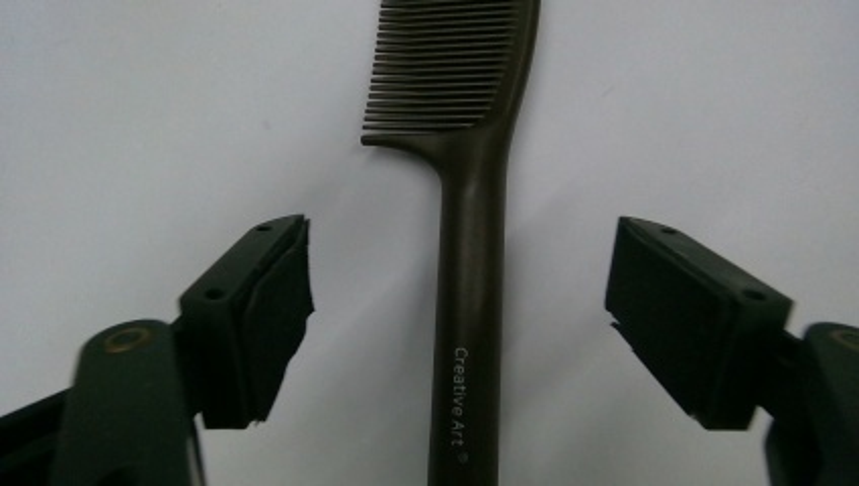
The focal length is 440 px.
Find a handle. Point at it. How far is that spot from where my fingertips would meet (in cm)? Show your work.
Where the fingertips would meet: at (469, 251), depth ≈ 11.2 cm
Handle: at (466, 379), depth ≈ 11.4 cm
Ahead = object depth − fingertip depth = 11.4 − 11.2 = 0.2 cm
Right of the fingertips ≈ 0.0 cm
Down from the fingertips ≈ 3.4 cm
Distance = √(ahead² + right² + down²) = √(0.2² + 0.0² + 3.4²) = 3.4 cm
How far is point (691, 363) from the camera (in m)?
0.07
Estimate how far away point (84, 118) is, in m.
0.15
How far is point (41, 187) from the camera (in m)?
0.15
